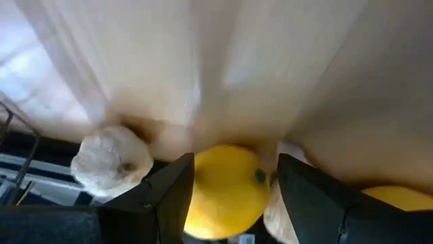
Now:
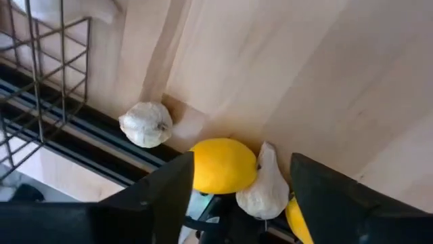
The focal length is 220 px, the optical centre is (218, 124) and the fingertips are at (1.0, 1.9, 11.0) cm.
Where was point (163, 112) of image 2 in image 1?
[122, 145]
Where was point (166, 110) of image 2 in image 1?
[130, 135]
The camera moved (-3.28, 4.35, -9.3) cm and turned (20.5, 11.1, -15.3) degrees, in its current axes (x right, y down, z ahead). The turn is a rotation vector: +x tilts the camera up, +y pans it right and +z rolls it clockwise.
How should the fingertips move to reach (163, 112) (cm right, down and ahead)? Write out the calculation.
Same point in image 1: (122, 145)
Lens distortion: small
Corrected for the turn = (122, 145) rotated by (-20.5, -11.1, 15.3) degrees = (40, 198)
Shift in x = 40 - 163 = -123 px
Pixels from centre = 40 - 218 = -178 px
Depth = (focal length · move right - pixels from centre · move ahead) / shift = (220 · (-3.28) - (-178) · (-9.3)) / (-123) = (-721.6 - 1655.4) / (-123) = -2377 / (-123) = 19.3 cm
Right of the camera = (x - centre x) · depth / focal length = (163 - 218) · 19.3 / 220 = -4.8 cm
Down from the camera = (y - centre y) · depth / focal length = (112 - 124) · 19.3 / 220 = -1.1 cm
From the fingertips = (right, down, depth) - fingertips = (-4.8, -1.1, 19.3) - (1.0, 1.9, 11.0) = (-5.8, -3.0, 8.3) cm
Is that point where the fingertips would close? no
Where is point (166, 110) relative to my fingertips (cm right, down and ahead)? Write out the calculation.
Same point in image 1: (130, 135)
Lens distortion: small
Corrected for the turn = (130, 135) rotated by (-20.5, -11.1, 15.3) degrees = (56, 188)
Shift in x = 56 - 166 = -110 px
Pixels from centre = 56 - 218 = -162 px
Depth = (focal length · move right - pixels from centre · move ahead) / shift = (220 · (-3.28) - (-162) · (-9.3)) / (-110) = (-721.6 - 1506.6) / (-110) = -2228.2 / (-110) = 20.3 cm
Right of the camera = (x - centre x) · depth / focal length = (166 - 218) · 20.3 / 220 = -4.8 cm
Down from the camera = (y - centre y) · depth / focal length = (110 - 124) · 20.3 / 220 = -1.3 cm
From the fingertips = (right, down, depth) - fingertips = (-4.8, -1.3, 20.3) - (1.0, 1.9, 11.0) = (-5.8, -3.2, 9.3) cm
Is that point where the fingertips would close? no
